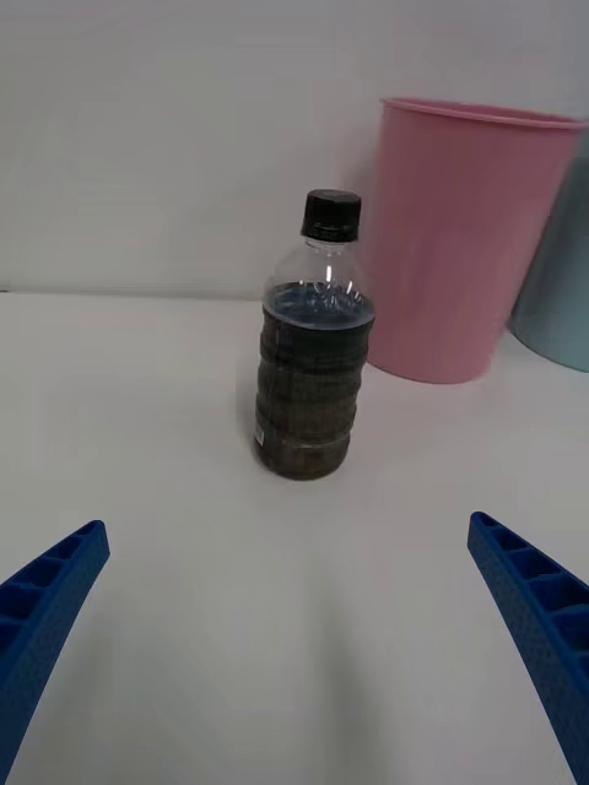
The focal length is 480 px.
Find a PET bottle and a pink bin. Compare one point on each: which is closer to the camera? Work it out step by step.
PET bottle: at (312, 355), depth ~ 27.6 cm
Pink bin: at (459, 241), depth ~ 38.2 cm
Comparison: 27.6 < 38.2
Answer: PET bottle
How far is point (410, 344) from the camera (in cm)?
44.3
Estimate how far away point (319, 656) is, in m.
0.229
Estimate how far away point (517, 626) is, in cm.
11.7
